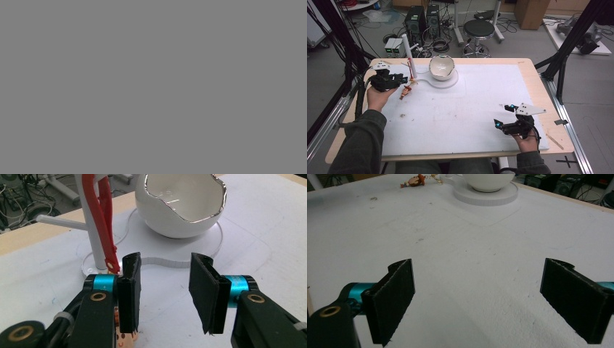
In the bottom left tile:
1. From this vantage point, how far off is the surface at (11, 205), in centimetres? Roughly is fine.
131 centimetres
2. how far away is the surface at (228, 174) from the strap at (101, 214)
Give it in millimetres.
488 millimetres
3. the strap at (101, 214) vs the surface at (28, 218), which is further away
the surface at (28, 218)
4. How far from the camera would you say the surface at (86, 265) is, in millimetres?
243 millimetres
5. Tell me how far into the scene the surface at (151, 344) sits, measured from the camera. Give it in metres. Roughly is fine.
0.20 metres
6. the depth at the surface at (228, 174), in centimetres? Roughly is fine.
51 centimetres
